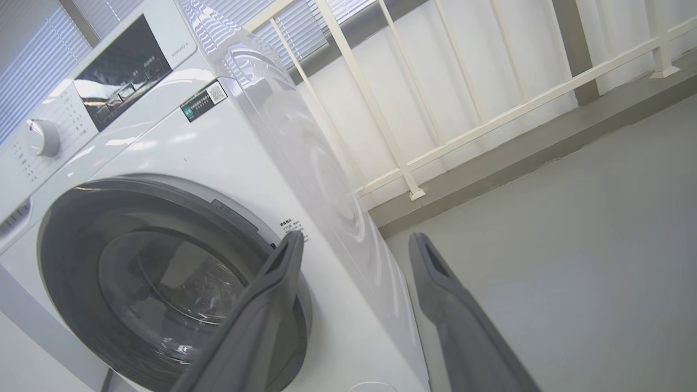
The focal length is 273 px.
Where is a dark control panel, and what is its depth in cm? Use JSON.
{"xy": [120, 71], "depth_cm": 35.1}
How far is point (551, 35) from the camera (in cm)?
101.6
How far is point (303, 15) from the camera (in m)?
1.058
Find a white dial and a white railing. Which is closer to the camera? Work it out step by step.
White dial: pixel (43, 138), depth ≈ 36.7 cm
White railing: pixel (462, 136), depth ≈ 111.6 cm
Depths: 36.7 < 111.6
Answer: white dial
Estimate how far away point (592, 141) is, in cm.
99.1
